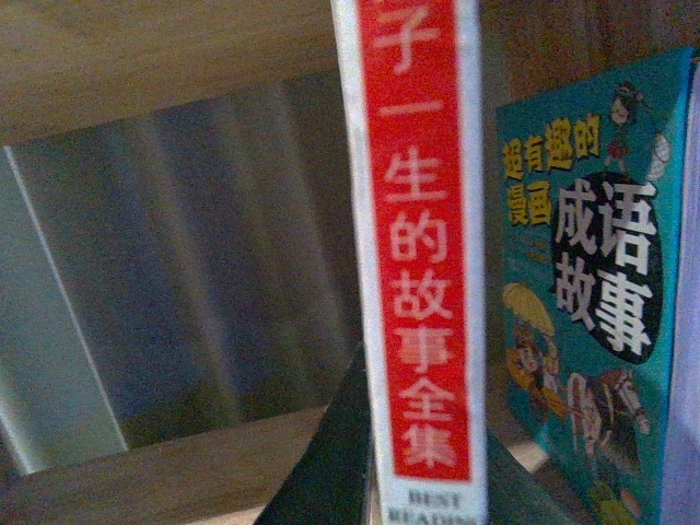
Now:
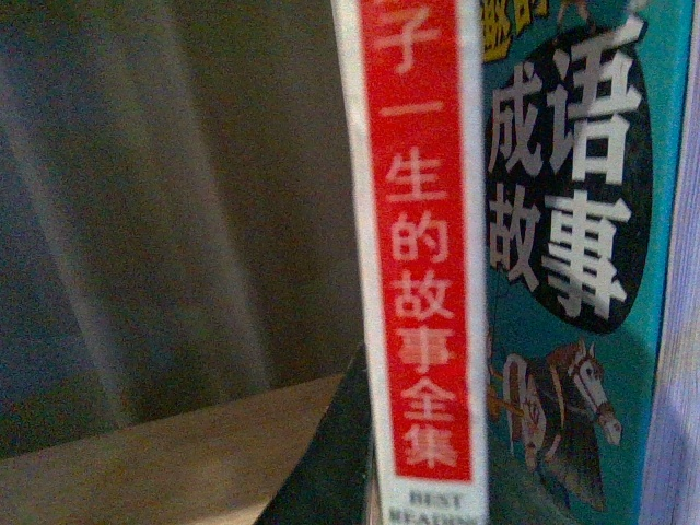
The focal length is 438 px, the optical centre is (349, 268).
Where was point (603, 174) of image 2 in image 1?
[635, 266]
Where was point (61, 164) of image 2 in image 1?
[196, 209]
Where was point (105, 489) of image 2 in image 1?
[241, 466]
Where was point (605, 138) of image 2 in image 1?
[636, 245]
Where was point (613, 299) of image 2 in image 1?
[643, 343]
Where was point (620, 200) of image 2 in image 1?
[646, 285]
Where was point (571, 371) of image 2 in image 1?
[617, 386]
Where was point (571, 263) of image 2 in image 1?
[616, 316]
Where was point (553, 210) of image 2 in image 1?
[604, 280]
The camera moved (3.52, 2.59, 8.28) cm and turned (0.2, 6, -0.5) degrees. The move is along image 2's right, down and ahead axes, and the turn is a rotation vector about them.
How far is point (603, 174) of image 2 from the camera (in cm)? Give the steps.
In image 1: (635, 266)
Lens distortion: small
With the camera's turn undone = (635, 266) rotated by (-0.2, -6, 0.5) degrees = (574, 270)
Disparity in y = 270 - 174 = 96 px
Pixels from centre = 270 - 268 = 2 px
Depth = (focal length * move down - pixels from centre * move ahead) / disparity = (438 * 2.59 - 2 * 8.28) / 96 = (1134.42 - 16.56) / 96 = 1117.86 / 96 = 11.6 cm
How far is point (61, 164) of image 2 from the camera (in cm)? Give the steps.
In image 1: (196, 209)
Lens distortion: small
With the camera's turn undone = (196, 209) rotated by (-0.2, -6, 0.5) degrees = (143, 206)
Disparity in x = 143 - 61 = 82 px
Pixels from centre = 143 - 349 = -206 px
Depth = (focal length * move right - pixels from centre * move ahead) / disparity = (438 * 3.52 - (-206) * 8.28) / 82 = (1541.76 - (-1705.68)) / 82 = 3247.44 / 82 = 39.6 cm
